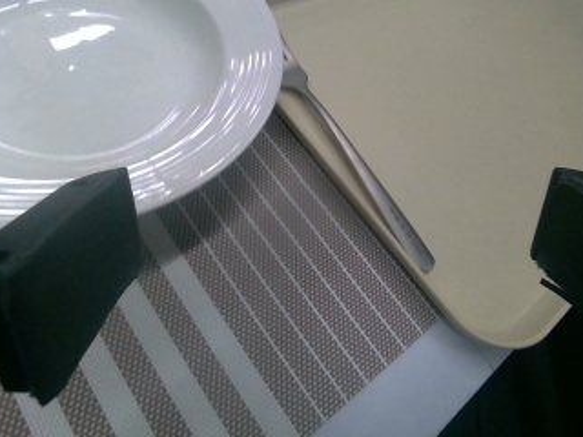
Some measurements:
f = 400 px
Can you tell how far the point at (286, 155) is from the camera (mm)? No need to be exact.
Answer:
About 226 mm
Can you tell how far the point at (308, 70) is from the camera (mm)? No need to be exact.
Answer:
About 252 mm
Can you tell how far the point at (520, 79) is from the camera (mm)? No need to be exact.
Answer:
About 289 mm
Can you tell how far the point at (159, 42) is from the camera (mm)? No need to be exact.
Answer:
About 236 mm
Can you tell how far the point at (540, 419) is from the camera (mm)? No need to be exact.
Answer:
About 183 mm
